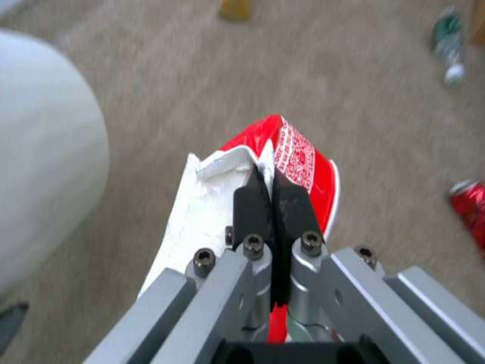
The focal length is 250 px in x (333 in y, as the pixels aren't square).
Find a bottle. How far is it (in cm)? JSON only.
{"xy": [447, 31], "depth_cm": 65.4}
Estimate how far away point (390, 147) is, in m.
0.569
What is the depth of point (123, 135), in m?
0.543
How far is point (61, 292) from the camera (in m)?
0.414
